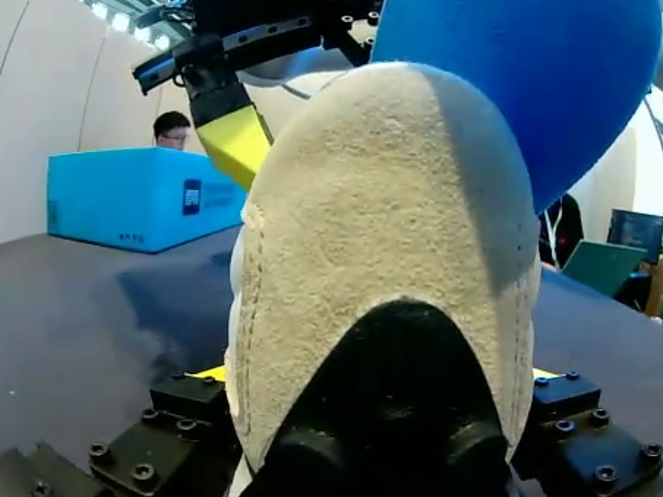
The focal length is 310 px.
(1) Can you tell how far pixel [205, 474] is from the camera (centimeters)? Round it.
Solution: I'd say 6 cm.
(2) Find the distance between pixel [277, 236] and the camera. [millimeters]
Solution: The depth is 66 mm.
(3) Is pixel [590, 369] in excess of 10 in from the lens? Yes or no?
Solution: No.
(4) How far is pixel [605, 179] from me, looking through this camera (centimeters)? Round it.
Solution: Maybe 176 cm.
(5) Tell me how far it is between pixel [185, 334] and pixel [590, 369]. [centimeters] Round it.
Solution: About 29 cm, straight-line.
